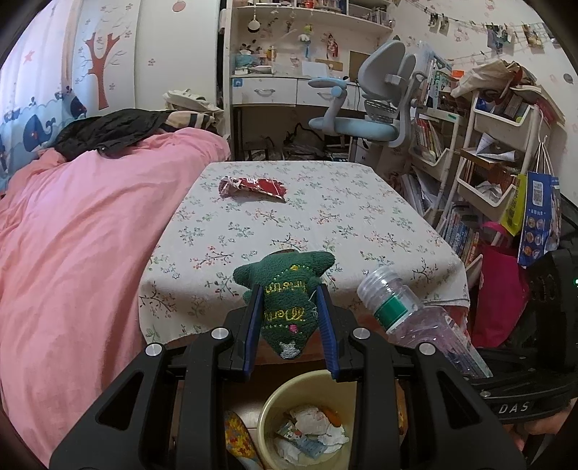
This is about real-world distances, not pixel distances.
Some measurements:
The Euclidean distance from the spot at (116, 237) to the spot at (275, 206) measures 0.287 metres.
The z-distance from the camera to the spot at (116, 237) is 0.255 metres.
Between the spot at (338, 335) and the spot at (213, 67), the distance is 1.477 metres.
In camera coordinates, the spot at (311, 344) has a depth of 0.366 metres.
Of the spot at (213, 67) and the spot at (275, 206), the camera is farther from the spot at (213, 67).
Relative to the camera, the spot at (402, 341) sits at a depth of 0.133 metres.
